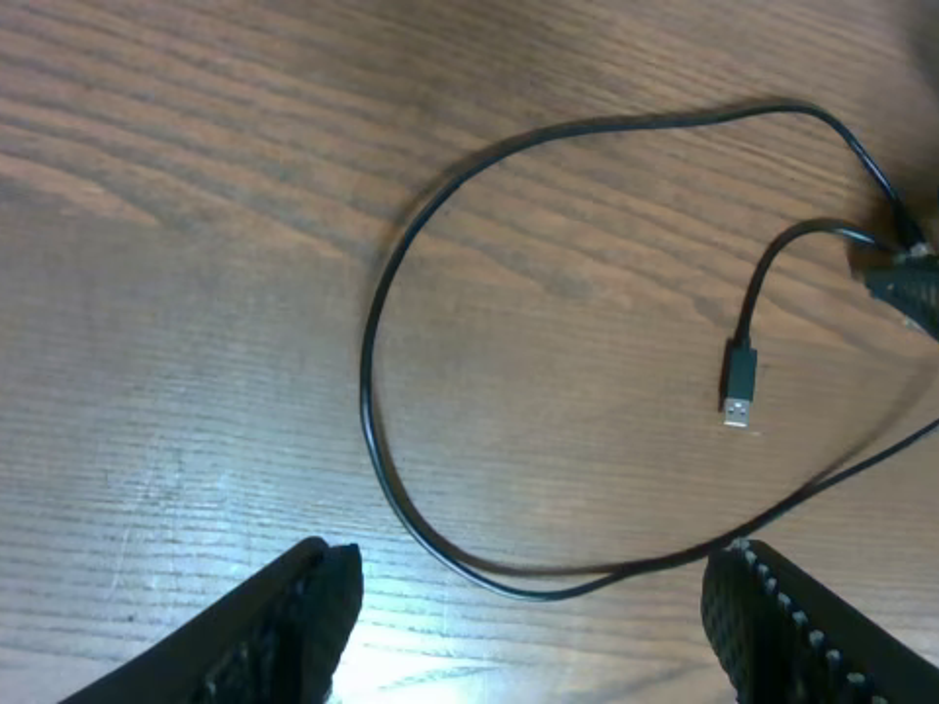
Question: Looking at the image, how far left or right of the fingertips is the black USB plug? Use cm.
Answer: right by 10.5 cm

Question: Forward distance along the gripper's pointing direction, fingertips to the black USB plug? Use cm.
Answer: 21.9 cm

